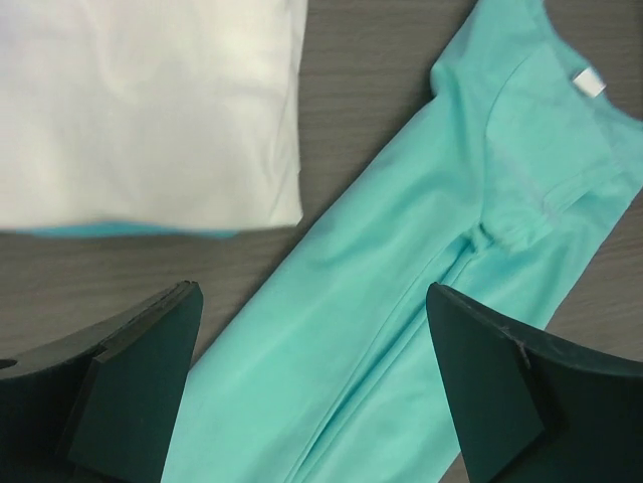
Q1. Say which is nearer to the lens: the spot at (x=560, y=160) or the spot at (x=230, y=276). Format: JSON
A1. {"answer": "spot at (x=230, y=276)"}

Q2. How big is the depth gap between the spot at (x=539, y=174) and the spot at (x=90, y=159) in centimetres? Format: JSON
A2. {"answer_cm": 12.9}

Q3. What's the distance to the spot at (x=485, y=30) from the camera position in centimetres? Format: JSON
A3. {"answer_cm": 32.8}

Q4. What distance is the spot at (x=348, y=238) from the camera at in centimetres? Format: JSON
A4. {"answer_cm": 30.9}

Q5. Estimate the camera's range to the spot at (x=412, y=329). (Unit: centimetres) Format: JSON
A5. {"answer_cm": 32.6}

